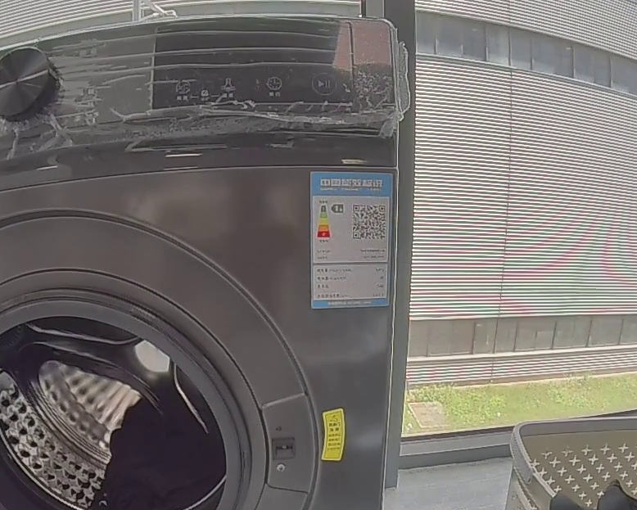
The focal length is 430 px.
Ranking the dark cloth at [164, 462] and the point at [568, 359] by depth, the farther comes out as the point at [568, 359].
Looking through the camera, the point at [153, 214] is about 12.9 in away.
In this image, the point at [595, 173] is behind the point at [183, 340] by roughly 27.5 in.
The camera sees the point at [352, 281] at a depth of 14.0 in.
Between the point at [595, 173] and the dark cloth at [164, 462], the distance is 47.9 in.
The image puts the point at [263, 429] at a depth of 14.4 in.
